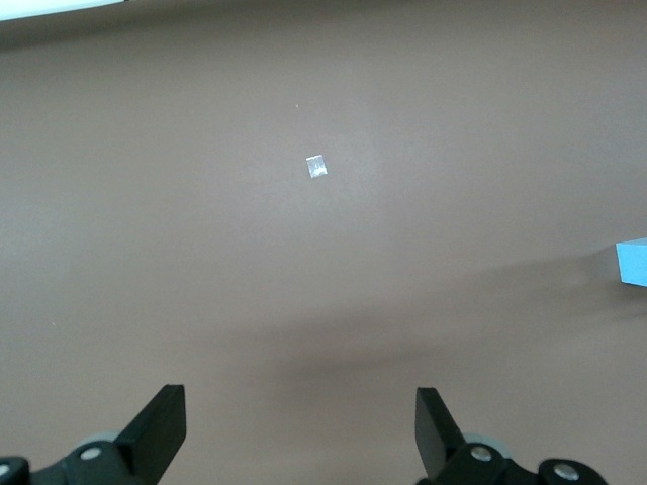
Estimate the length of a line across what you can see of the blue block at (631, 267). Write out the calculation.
Actual size ≈ 6.3 cm
Edges: (631, 240), (631, 283)
Apparent size = 283 − 240 = 43 px
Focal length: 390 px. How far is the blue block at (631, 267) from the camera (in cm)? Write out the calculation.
Depth = focal length × actual size ÷ apparent size = 390 × 6.3 ÷ 43 = 57.1 cm
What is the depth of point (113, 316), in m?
0.603
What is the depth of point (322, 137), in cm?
57.2
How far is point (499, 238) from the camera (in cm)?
57.6
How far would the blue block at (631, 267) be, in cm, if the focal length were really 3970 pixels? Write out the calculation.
Depth = focal length × actual size ÷ apparent size = 3970 × 6.3 ÷ 43 = 581.7 cm
